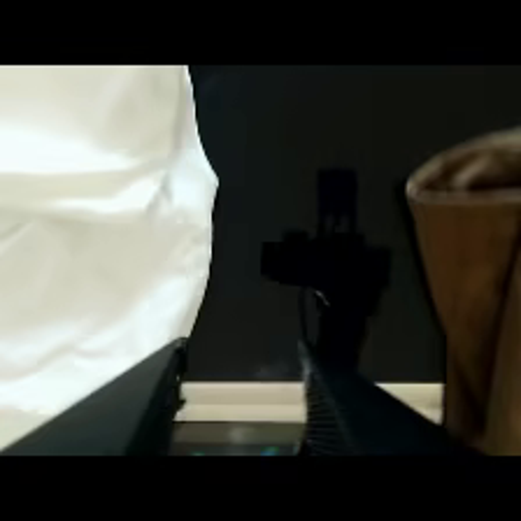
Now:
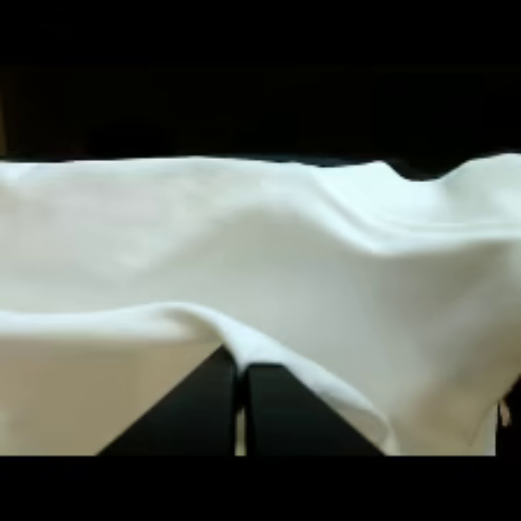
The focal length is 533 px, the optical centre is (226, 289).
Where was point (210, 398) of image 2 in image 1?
on the gripper
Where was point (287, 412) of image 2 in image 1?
on the gripper
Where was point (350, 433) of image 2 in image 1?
on the gripper
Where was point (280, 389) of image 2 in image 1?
on the gripper
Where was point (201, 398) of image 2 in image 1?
on the gripper
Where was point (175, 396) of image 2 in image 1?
on the gripper
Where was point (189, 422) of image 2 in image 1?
on the gripper
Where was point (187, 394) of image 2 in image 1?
on the gripper
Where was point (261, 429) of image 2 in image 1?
on the gripper
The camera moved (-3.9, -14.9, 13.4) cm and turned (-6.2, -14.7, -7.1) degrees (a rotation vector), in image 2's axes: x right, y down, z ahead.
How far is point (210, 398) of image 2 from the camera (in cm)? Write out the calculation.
In image 1: it moves with the camera, so can't triangulate
Estimated depth ≈ 12.3 cm
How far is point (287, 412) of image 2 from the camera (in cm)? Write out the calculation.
In image 1: it moves with the camera, so can't triangulate
Estimated depth ≈ 11.6 cm
